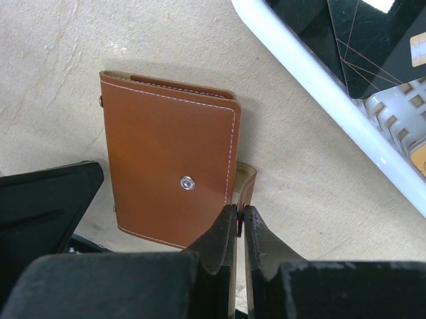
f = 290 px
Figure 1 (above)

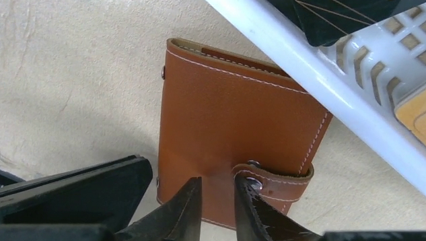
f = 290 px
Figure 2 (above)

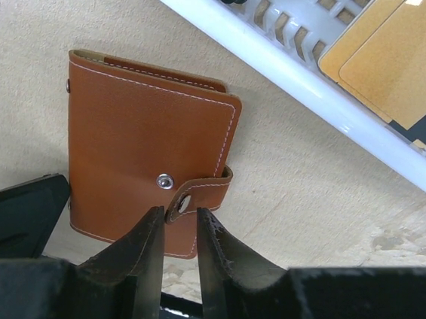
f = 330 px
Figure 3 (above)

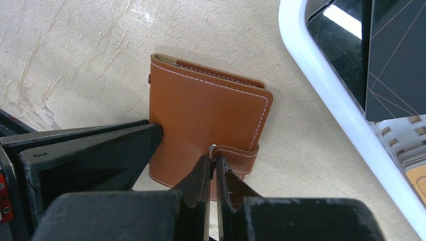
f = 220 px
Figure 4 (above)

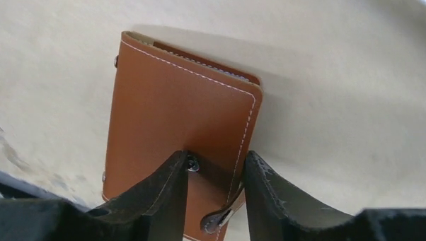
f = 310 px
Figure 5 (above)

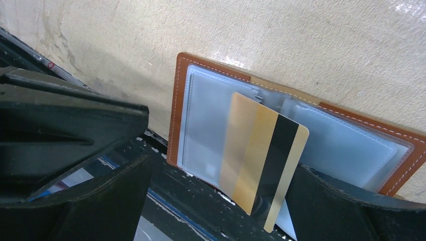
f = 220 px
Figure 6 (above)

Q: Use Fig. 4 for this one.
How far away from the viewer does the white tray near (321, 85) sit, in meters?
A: I'd estimate 0.085 m.
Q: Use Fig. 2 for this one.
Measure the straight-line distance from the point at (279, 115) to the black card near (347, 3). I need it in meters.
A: It's about 0.055 m.
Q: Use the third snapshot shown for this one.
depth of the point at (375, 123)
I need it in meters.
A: It's roughly 0.115 m from the lens.
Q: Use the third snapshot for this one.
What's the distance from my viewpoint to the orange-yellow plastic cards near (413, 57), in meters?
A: I'd say 0.110 m.
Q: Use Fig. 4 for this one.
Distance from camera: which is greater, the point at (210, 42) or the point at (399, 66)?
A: That would be the point at (210, 42).
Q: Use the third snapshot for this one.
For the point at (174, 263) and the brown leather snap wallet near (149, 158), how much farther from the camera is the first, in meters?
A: My estimate is 0.062 m.
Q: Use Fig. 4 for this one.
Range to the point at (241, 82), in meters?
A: It's roughly 0.133 m from the lens.
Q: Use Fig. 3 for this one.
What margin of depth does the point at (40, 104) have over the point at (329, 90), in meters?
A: Depth difference is 0.052 m.
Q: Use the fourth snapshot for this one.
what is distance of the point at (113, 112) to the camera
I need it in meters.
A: Somewhere near 0.177 m.
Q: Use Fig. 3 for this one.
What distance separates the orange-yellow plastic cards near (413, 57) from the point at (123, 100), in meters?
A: About 0.108 m.
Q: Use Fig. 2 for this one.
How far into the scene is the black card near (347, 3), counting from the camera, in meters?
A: About 0.083 m from the camera.
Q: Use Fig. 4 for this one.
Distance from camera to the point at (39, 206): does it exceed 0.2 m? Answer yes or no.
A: no
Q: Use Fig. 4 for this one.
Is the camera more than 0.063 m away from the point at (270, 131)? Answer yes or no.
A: yes
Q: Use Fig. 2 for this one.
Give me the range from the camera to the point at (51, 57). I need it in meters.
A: Roughly 0.165 m from the viewpoint.
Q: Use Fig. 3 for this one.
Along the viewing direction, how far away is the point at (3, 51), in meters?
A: The depth is 0.148 m.
